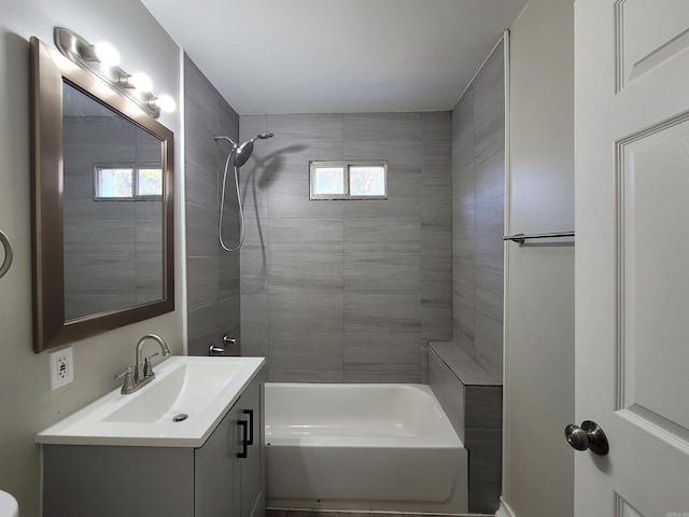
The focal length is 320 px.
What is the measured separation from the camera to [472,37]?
65.4 inches

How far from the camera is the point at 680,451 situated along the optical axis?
1.71 feet

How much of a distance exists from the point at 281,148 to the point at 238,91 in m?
0.49

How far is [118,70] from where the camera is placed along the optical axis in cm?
125

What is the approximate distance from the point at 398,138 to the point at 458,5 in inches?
41.9

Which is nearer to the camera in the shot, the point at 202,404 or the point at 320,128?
the point at 202,404

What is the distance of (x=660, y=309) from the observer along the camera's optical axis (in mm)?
567

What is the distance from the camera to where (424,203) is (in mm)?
2488

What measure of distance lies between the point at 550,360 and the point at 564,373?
3.4 inches

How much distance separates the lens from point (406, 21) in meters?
1.53

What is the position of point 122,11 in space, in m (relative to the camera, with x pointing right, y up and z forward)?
(-0.91, 1.01, 1.30)

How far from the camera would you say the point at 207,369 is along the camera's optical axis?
1.51m

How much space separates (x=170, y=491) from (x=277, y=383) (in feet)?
5.40

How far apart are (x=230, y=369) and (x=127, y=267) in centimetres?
63

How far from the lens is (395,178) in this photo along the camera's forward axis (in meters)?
2.49

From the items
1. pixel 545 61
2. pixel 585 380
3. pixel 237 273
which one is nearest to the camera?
pixel 585 380

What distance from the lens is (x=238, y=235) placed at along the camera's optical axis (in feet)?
8.14

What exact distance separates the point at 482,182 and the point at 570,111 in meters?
0.79

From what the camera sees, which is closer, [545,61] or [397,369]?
[545,61]

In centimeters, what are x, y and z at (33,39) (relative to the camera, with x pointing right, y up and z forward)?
(-89, 62, 91)

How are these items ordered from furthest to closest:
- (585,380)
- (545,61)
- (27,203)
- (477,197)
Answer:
1. (477,197)
2. (545,61)
3. (27,203)
4. (585,380)

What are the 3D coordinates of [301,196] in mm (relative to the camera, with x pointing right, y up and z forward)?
(-334, 486, 2504)

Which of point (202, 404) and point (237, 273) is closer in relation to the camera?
point (202, 404)
